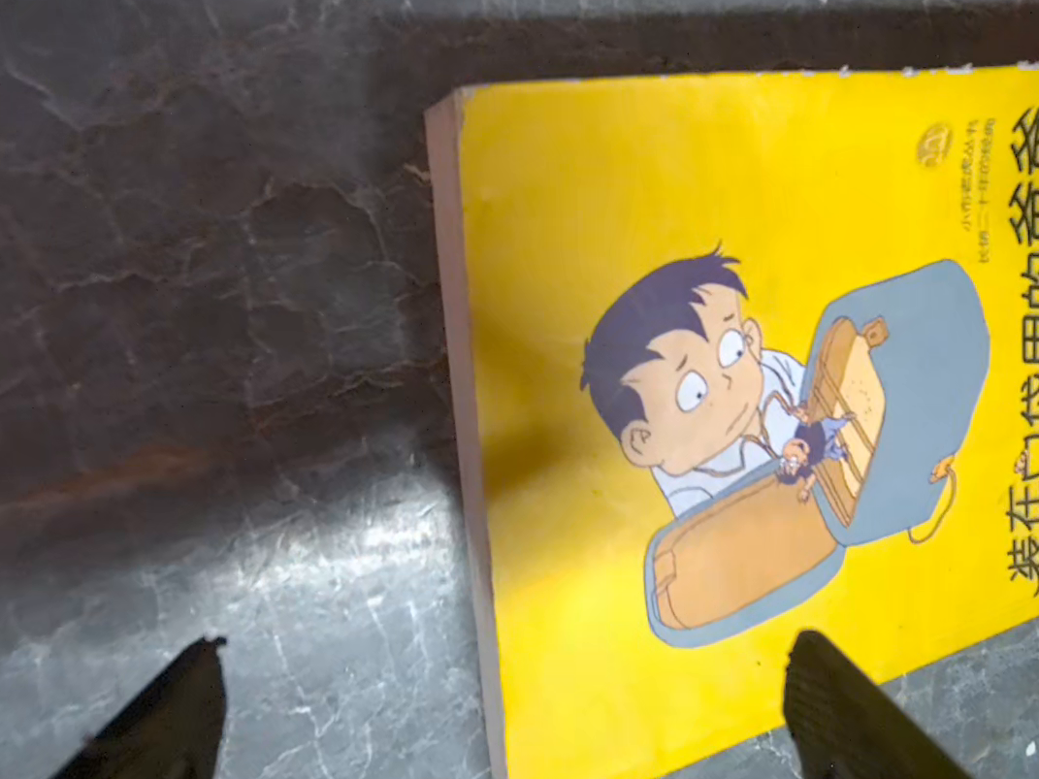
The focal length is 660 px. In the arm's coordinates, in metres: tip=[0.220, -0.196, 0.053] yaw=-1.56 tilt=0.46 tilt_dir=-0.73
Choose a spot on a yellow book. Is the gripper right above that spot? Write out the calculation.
Yellow book: pixel (820, 370)
Where the gripper would land: (429, 530)
Gap right in the image ≈ 0.082 m
Gap up in the image ≈ 0.030 m
Image right, in the arm's axes = (cos(yaw), sin(yaw)) = (cos(-1.56), sin(-1.56)) = (0.011, -1.000)
Image up, in the arm's axes = (-sin(yaw), cos(yaw)) = (1.000, 0.011)
Move = gap right · image right + gap up · image up = 0.082 · (0.011, -1.000) + 0.030 · (1.000, 0.011) = (0.031, -0.082) m
Goal = tip + move = (0.220, -0.196) + (0.031, -0.082) = (0.251, -0.278) m
Length of the move = √(0.031² + (-0.082)²) = 0.088 m
Lined up (within 0.02 m)? 0.088 ≥ 0.02, so no
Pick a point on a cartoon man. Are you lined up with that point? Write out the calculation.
Cartoon man: pixel (691, 390)
Where the gripper would land: (429, 530)
Gap right in the image ≈ 0.049 m
Gap up in the image ≈ 0.028 m
Image right, in the arm's axes = (cos(yaw), sin(yaw)) = (cos(-1.56), sin(-1.56)) = (0.011, -1.000)
Image up, in the arm's axes = (-sin(yaw), cos(yaw)) = (1.000, 0.011)
Move = gap right · image right + gap up · image up = 0.049 · (0.011, -1.000) + 0.028 · (1.000, 0.011) = (0.029, -0.049) m
Goal = tip + move = (0.220, -0.196) + (0.029, -0.049) = (0.249, -0.245) m
Length of the move = √(0.029² + (-0.049)²) = 0.057 m
Lined up (within 0.02 m)? 0.057 ≥ 0.02, so no
